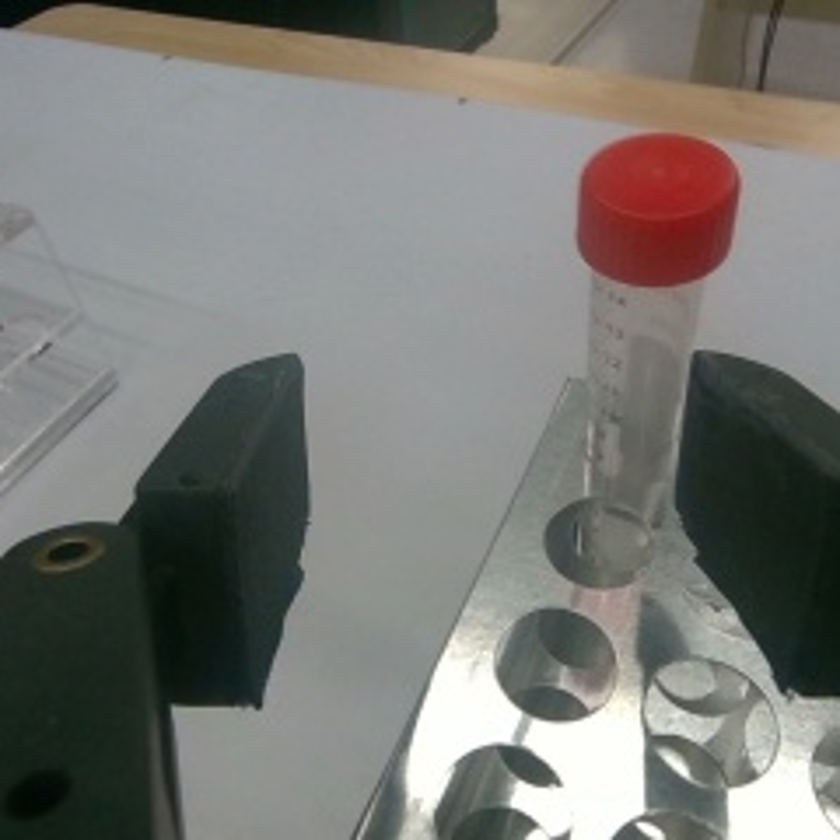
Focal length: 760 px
A grasp on the red cap requires a jaw opening of about 2.0 centimetres.
Measured from the camera, the red cap is 9.8 centimetres away.
